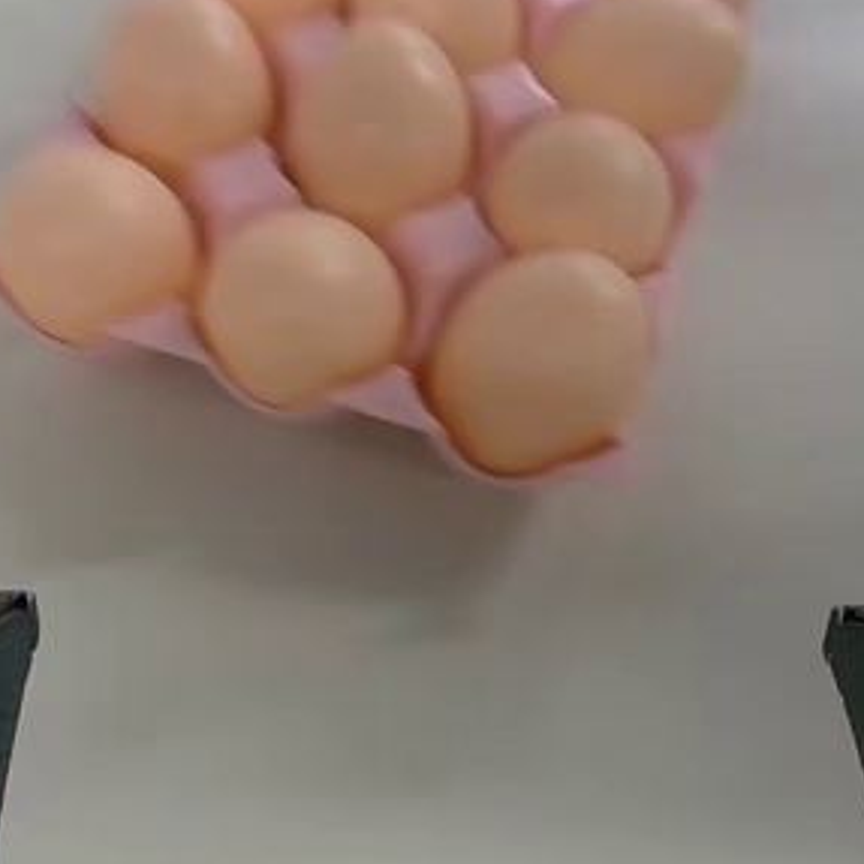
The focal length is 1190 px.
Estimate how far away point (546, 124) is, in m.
0.236
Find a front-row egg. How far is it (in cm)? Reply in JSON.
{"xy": [91, 242], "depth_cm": 22.4}
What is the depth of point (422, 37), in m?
0.252
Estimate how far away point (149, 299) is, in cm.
23.1
